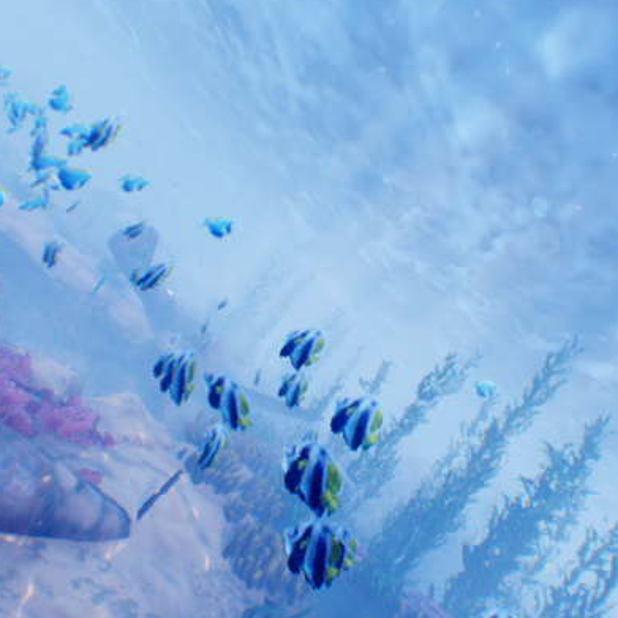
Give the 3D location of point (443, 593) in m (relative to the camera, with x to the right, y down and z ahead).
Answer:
(3.35, 7.04, 12.44)

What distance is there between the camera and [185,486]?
10.4 m

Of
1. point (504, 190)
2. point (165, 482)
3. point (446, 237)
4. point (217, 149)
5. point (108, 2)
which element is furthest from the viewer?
point (217, 149)

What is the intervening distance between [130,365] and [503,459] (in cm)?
6256

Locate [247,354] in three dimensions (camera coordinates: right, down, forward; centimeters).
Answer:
(-401, 302, 3379)

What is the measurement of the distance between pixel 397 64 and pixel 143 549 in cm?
1513

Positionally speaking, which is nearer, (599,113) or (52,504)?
(52,504)

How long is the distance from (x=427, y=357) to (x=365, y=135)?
34.0 meters

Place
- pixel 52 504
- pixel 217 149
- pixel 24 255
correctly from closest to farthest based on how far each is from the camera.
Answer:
pixel 52 504, pixel 24 255, pixel 217 149

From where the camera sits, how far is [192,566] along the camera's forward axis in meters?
8.75

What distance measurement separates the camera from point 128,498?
8663 millimetres

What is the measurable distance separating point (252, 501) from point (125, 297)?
39.5ft

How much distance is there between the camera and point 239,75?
27.5 meters

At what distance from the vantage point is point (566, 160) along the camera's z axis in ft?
44.9

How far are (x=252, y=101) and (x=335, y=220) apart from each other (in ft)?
33.7

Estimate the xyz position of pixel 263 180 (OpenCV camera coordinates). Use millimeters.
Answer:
(-3835, -11001, 43482)

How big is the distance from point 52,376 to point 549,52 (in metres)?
13.0

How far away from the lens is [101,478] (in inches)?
325

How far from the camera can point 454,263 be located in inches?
1016

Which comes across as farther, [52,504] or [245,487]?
[245,487]

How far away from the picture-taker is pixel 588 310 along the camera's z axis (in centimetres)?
1930

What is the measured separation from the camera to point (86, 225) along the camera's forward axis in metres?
26.5

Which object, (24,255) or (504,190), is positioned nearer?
(504,190)
